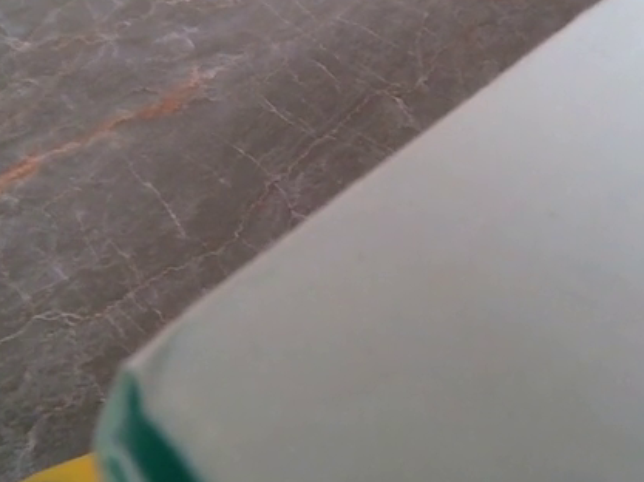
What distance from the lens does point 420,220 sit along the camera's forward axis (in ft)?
0.516

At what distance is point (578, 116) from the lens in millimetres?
177

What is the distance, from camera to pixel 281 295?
146 millimetres

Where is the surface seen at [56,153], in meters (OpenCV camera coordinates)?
(-0.076, -0.025, 0.176)

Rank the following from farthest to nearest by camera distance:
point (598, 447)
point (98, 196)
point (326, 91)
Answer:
point (326, 91) > point (98, 196) > point (598, 447)

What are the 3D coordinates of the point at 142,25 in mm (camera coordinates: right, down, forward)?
(-61, -73, 204)

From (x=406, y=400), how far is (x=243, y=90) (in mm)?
111

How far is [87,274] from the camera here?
15.8 cm

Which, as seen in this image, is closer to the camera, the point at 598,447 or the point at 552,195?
the point at 598,447

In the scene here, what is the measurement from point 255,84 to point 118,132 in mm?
45

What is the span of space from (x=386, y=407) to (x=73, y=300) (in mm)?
82

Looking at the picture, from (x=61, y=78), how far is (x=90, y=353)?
0.093 m

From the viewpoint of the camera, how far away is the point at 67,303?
15.3cm

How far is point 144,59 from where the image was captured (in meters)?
0.196

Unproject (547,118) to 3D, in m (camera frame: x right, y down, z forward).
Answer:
(0.068, -0.037, 0.177)

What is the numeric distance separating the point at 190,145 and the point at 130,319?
0.181 feet

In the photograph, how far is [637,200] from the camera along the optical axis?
158 millimetres

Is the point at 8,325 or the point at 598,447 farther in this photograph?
the point at 8,325

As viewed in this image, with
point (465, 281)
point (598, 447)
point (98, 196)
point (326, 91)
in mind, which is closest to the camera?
point (598, 447)

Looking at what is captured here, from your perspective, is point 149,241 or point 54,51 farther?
point 54,51

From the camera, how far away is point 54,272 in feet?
0.516

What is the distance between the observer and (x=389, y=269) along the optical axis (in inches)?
5.86

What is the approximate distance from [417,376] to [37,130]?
0.130 meters
